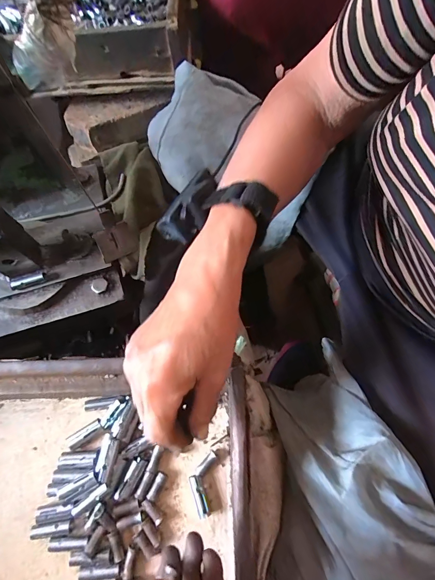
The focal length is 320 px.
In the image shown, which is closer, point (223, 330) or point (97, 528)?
point (223, 330)

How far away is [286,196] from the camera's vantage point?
31.2 centimetres

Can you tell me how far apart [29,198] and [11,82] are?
8.97 inches

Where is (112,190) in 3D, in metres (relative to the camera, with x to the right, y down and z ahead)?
(-0.143, -0.136, 0.442)

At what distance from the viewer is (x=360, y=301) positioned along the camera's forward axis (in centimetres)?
37.9

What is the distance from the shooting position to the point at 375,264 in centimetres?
37.1

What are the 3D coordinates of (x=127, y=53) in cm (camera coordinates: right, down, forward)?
(-12.9, -34.1, 46.7)

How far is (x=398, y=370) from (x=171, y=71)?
1.709 ft

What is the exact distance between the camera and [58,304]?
1.261 feet

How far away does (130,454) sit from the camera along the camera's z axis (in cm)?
32.5

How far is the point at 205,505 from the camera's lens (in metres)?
0.318

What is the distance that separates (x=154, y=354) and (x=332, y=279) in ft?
1.354

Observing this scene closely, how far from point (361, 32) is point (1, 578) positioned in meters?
0.565

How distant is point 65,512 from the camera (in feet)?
1.014

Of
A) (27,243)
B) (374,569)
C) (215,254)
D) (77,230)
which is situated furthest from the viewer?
(77,230)

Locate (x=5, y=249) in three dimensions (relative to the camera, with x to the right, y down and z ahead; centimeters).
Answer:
(-21.8, -4.2, 33.3)

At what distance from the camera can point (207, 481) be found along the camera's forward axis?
32.5 cm

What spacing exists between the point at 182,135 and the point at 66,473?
412 millimetres

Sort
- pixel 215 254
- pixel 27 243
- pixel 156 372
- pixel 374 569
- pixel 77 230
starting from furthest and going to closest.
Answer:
pixel 77 230, pixel 27 243, pixel 374 569, pixel 215 254, pixel 156 372

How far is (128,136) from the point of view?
567 millimetres

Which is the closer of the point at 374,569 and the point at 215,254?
the point at 215,254

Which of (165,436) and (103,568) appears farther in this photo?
(103,568)

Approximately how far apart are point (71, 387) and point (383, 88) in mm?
382
